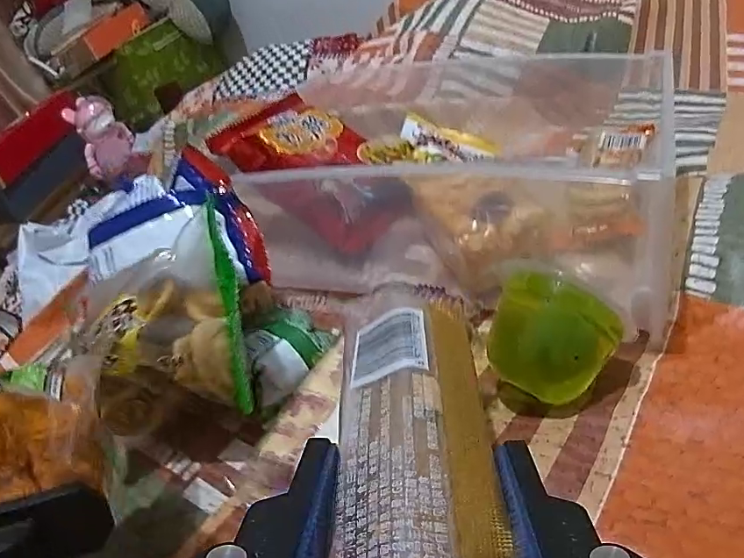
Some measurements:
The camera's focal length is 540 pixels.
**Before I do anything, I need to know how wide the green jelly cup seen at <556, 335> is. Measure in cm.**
4.6cm or so.

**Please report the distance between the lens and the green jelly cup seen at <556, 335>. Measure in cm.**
About 19.1cm from the camera.

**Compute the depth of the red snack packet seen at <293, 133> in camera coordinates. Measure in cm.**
31.7cm or so.

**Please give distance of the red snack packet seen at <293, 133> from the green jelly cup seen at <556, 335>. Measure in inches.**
Around 8.5in.

